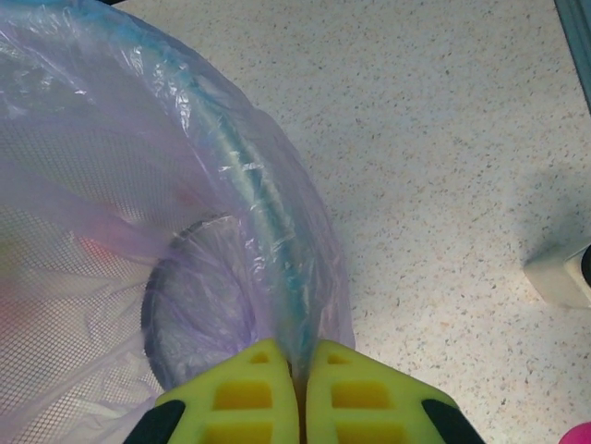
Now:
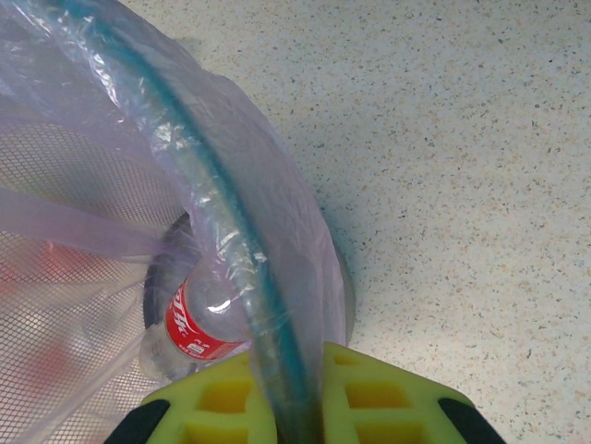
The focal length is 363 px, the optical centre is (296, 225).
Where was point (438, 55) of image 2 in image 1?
[278, 87]
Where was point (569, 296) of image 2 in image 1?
[415, 245]
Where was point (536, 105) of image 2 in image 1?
[356, 107]
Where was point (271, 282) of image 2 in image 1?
moved
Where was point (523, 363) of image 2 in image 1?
[395, 311]
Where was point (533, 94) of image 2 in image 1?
[351, 100]
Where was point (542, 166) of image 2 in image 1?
[371, 150]
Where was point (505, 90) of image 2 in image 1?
[331, 101]
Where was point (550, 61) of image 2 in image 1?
[358, 74]
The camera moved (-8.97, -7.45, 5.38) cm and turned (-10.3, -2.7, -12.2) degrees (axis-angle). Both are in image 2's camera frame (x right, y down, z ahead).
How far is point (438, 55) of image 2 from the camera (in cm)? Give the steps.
Match in image 1: (278, 87)
Lens distortion: small
Without the rotation = (278, 87) rotated by (10.3, 2.7, 12.2) degrees = (334, 7)
Disparity in x = 334 - 438 = -104 px
Pixels from centre = 334 - 296 = 38 px
Depth = (focal length × move right - pixels from centre × move ahead) / disparity = (363 × (-8.97) - 38 × 5.38) / (-104) = (-3256.11 - 204.44) / (-104) = -3460.55 / (-104) = 33.3 cm
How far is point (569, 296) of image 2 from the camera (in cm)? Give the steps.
Match in image 1: (415, 245)
Lens distortion: small
Without the rotation = (415, 245) rotated by (10.3, 2.7, 12.2) degrees = (434, 207)
Disparity in x = 434 - 569 = -135 px
Pixels from centre = 434 - 296 = 138 px
Depth = (focal length × move right - pixels from centre × move ahead) / disparity = (363 × (-8.97) - 138 × 5.38) / (-135) = (-3256.11 - 742.44) / (-135) = -3998.55 / (-135) = 29.6 cm
